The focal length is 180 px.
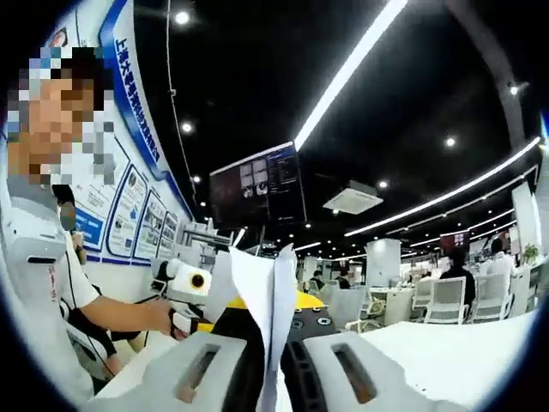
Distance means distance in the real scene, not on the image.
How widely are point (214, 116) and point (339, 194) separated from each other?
2.480 m

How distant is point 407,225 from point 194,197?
22.336ft

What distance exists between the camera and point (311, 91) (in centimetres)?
182.2

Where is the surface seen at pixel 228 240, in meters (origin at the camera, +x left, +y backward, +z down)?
(1.299, -4.889, 0.903)

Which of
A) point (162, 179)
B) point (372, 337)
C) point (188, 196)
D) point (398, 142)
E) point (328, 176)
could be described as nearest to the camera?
point (372, 337)

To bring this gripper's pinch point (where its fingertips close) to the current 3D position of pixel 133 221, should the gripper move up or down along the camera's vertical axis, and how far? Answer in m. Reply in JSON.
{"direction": "down", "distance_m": 0.128}

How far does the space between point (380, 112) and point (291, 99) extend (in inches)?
47.89

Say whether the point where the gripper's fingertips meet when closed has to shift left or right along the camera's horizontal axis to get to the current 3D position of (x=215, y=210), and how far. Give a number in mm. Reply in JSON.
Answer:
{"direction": "left", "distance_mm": 363}

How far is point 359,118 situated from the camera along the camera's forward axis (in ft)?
6.777

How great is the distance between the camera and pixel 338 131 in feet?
7.781

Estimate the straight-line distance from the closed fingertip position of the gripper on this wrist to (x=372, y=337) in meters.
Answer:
0.792

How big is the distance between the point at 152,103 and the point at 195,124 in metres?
0.900

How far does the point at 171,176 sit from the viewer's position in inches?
120.25

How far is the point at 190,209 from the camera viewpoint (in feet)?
16.382

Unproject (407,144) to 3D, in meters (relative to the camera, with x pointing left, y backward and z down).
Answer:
(-2.122, -2.194, -1.028)

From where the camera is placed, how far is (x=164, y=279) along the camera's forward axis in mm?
2279

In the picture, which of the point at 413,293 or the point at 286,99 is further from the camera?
the point at 413,293

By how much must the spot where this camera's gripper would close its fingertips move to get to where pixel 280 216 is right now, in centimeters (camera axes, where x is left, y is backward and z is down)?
(-1.1, -67.5, -1.9)

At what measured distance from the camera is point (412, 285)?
295.8 centimetres

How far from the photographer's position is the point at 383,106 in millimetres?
1776

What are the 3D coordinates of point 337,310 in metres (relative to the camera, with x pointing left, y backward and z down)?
(-0.733, -1.784, 1.194)

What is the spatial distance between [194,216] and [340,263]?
4808 mm

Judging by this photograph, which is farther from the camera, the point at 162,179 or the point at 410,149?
the point at 162,179

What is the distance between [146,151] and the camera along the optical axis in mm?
1911

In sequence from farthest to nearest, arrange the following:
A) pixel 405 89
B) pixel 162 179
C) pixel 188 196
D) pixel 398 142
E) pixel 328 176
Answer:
1. pixel 188 196
2. pixel 328 176
3. pixel 162 179
4. pixel 398 142
5. pixel 405 89

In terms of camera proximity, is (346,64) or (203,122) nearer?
(346,64)

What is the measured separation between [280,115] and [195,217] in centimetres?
459.3
